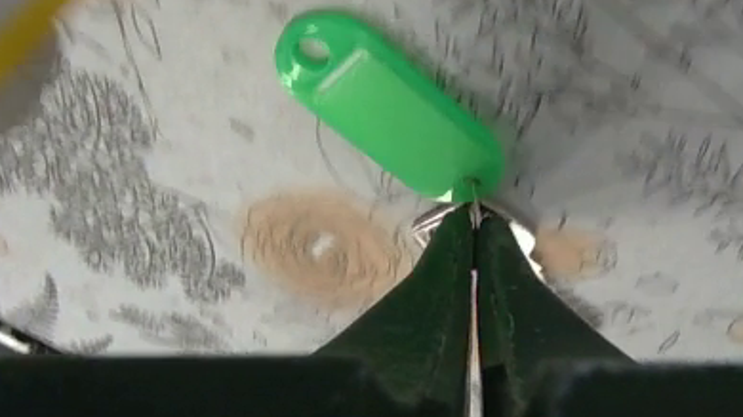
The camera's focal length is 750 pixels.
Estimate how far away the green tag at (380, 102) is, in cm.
14.0
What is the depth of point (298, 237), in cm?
17.0
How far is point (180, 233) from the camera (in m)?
0.175
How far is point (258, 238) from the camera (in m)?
0.172
